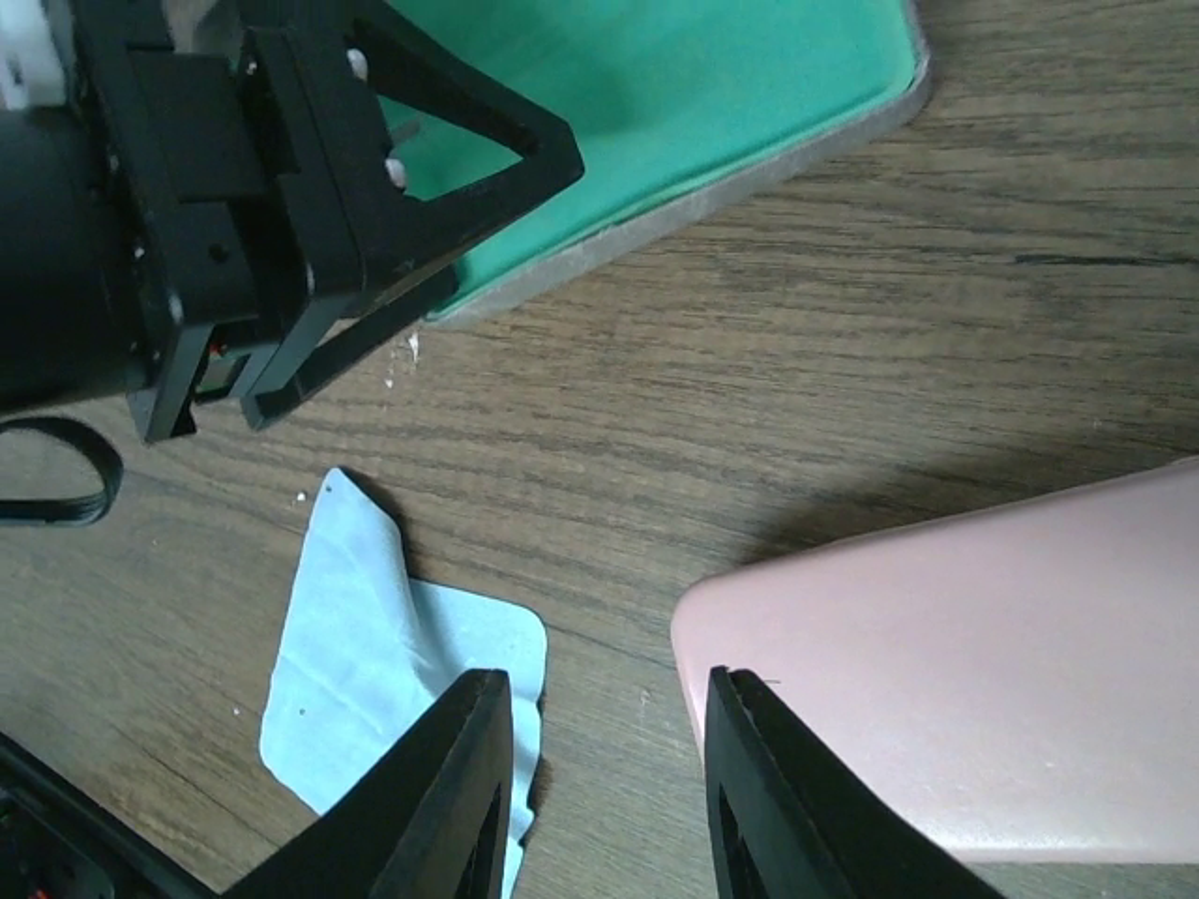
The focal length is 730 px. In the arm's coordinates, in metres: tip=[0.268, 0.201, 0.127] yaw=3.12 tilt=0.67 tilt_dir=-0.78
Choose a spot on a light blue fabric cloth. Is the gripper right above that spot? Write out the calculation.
Light blue fabric cloth: at (377, 641)
Where the gripper would land: (789, 601)
Offset right in the image ≈ -0.165 m
Offset up in the image ≈ -0.039 m
Image right, in the arm's axes = (cos(yaw), sin(yaw)) = (cos(3.12), sin(3.12)) = (-1.000, 0.022)
Image up, in the arm's axes = (-sin(yaw), cos(yaw)) = (-0.022, -1.000)
Move = offset right × image right + offset up × image up = -0.165 × (-1.000, 0.022) + (-0.039) × (-0.022, -1.000) = (0.166, 0.035) m
Target = tip + move = (0.268, 0.201) + (0.166, 0.035) = (0.434, 0.236) m
Length of the move = √(0.166² + 0.035²) = 0.170 m
Lined up (within 0.02 m)? 0.170 ≥ 0.02, so no
